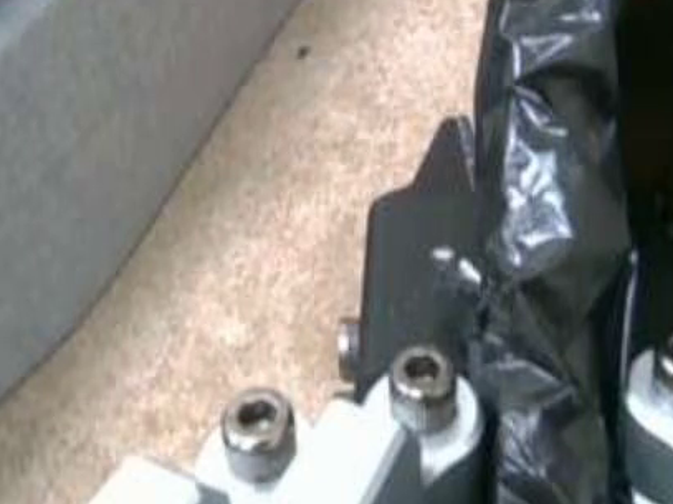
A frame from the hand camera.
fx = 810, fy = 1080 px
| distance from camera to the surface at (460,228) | 123 mm |
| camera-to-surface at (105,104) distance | 537 mm |
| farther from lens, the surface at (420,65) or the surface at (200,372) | The surface at (420,65) |
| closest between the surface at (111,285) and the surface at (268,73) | The surface at (111,285) |
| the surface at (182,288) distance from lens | 569 mm |
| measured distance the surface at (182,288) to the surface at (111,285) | 57 mm |
